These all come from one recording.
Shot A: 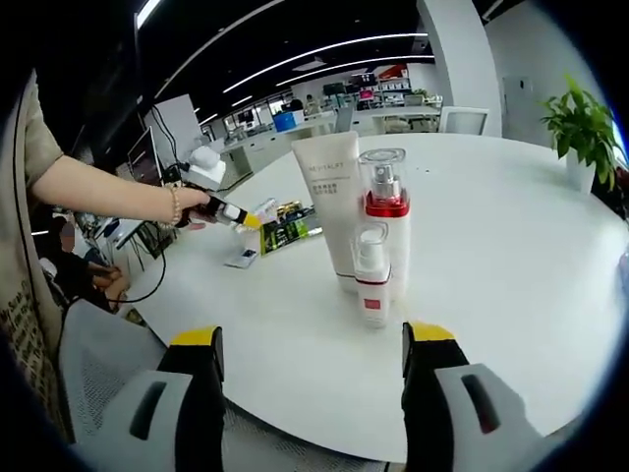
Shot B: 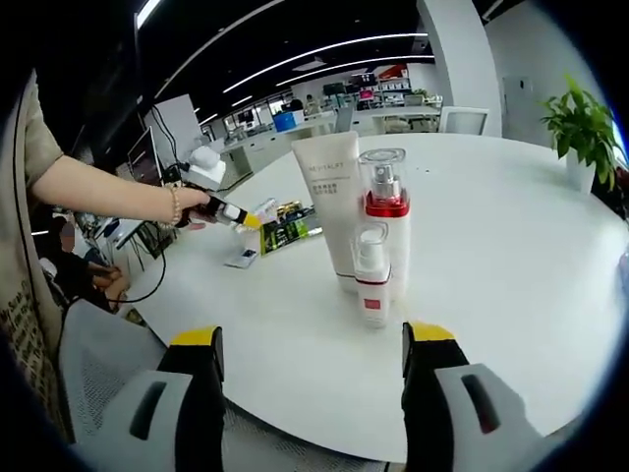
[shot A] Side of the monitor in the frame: left.
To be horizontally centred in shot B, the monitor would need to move right.
